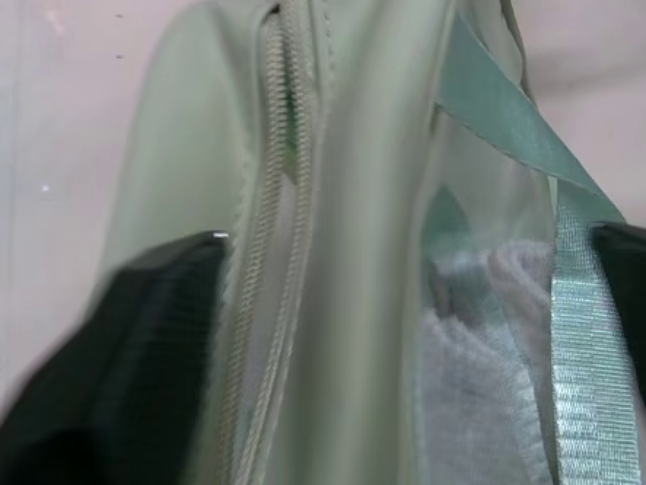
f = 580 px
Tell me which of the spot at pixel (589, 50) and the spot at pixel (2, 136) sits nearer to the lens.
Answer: The spot at pixel (589, 50).
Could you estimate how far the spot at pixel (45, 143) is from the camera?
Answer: Roughly 14.0 in.
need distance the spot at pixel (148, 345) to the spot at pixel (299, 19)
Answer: Roughly 3.1 in.
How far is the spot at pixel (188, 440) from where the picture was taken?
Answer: Roughly 3.1 in.
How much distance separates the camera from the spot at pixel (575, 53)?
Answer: Roughly 10.2 in.
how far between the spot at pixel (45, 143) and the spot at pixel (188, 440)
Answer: Roughly 12.8 in.
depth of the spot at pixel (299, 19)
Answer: Roughly 4.7 in.
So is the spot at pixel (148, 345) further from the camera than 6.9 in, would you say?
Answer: No.
